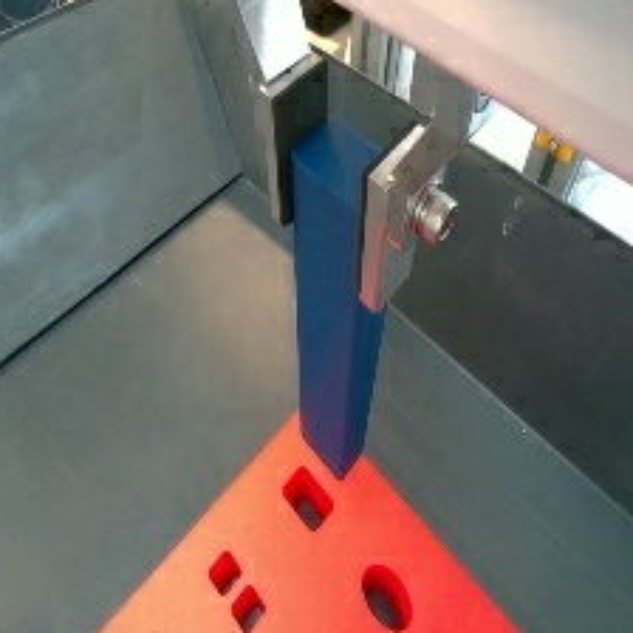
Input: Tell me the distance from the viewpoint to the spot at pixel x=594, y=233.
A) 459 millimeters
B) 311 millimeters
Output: B
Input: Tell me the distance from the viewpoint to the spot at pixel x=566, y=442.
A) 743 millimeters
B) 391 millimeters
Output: B
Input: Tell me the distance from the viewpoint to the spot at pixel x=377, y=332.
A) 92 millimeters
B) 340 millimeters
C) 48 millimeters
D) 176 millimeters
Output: D
